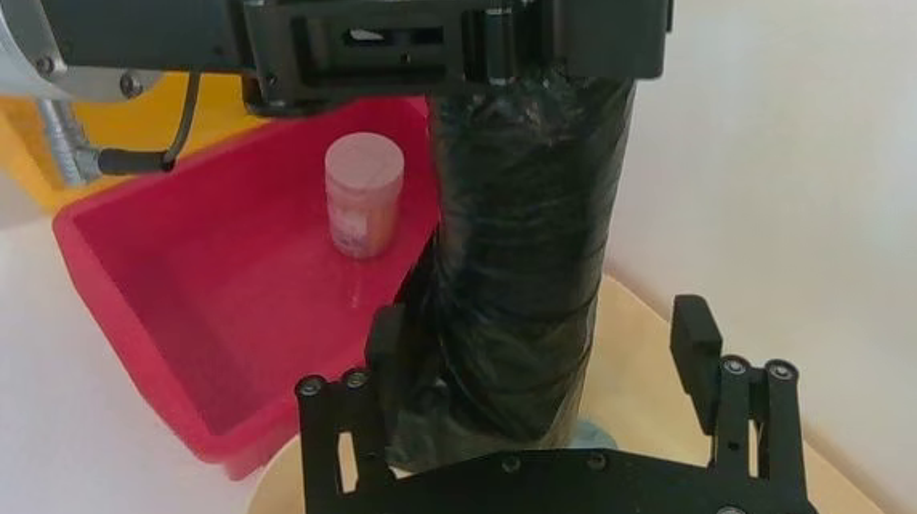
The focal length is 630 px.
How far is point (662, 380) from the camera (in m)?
0.377
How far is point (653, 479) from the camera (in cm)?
10.7
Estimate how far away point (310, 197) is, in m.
0.459
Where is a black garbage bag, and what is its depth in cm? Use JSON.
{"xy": [500, 295], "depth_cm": 15.3}
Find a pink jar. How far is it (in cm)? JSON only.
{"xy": [364, 162], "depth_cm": 39.2}
